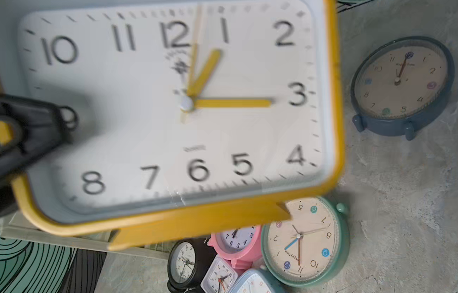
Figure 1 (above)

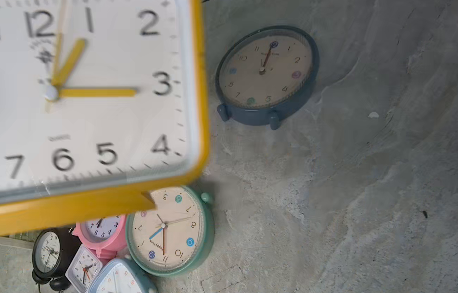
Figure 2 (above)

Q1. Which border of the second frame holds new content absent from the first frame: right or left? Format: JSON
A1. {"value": "right"}

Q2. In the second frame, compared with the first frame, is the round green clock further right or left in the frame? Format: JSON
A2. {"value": "left"}

